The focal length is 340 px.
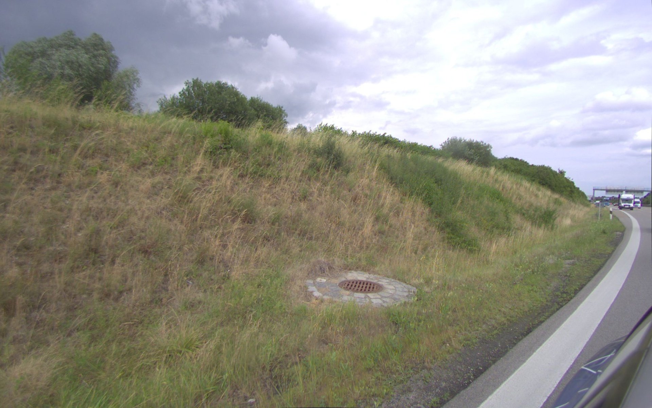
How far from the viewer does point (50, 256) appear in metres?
4.81

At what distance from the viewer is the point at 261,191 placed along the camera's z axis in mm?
8608

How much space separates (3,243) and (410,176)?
12674 millimetres

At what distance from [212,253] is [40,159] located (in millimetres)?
3570

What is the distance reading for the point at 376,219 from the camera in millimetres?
10436

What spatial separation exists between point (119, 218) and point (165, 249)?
101 centimetres

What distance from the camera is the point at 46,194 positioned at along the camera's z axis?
219 inches

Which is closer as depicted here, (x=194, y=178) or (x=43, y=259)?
(x=43, y=259)

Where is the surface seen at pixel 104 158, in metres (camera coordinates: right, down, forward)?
(-4.47, -0.82, 6.94)

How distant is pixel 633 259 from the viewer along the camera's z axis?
28.0 feet

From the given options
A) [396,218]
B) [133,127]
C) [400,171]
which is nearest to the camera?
[133,127]

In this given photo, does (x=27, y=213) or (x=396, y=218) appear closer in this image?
(x=27, y=213)

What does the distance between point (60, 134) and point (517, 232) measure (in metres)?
16.4

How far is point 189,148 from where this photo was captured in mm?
8950

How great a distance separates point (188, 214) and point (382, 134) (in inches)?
1057

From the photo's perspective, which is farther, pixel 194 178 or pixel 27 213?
pixel 194 178

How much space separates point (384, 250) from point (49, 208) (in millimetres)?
6998

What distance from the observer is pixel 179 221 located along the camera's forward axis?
254 inches

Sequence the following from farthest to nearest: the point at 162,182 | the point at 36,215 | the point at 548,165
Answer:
the point at 548,165 > the point at 162,182 > the point at 36,215

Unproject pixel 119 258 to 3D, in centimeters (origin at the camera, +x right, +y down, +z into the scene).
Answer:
(-308, 85, 513)

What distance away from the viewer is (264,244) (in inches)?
266

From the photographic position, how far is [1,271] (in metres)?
4.22

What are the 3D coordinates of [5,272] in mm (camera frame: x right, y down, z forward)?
(-3986, 880, 4251)
